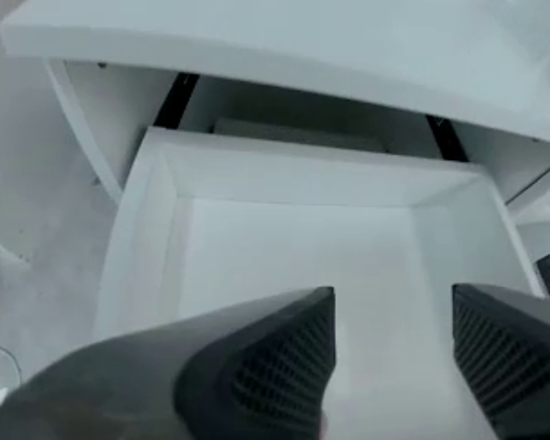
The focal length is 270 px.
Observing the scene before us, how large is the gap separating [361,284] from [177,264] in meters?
0.16

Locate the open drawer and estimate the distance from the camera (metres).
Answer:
[327,242], 0.264 metres

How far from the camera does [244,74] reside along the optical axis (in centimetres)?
10.4

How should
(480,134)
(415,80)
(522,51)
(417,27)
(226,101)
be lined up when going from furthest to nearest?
(226,101) > (480,134) > (522,51) > (417,27) > (415,80)

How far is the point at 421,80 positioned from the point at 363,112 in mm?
285

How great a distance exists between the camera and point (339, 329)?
0.23 m

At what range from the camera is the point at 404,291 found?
250 mm

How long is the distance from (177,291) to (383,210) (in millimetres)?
210

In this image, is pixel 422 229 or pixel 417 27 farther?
pixel 422 229

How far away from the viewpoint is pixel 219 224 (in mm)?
262

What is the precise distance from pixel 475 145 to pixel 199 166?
1.051ft

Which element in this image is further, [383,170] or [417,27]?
[383,170]

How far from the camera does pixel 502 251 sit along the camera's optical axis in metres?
0.21

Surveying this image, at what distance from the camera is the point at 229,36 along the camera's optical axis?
0.10 metres

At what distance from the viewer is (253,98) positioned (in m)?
0.35

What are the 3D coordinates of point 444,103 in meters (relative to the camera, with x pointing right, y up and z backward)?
(0.083, 0.057, -0.109)

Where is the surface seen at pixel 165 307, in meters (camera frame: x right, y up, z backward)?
(-0.088, -0.070, -0.232)

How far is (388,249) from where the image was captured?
0.27 m
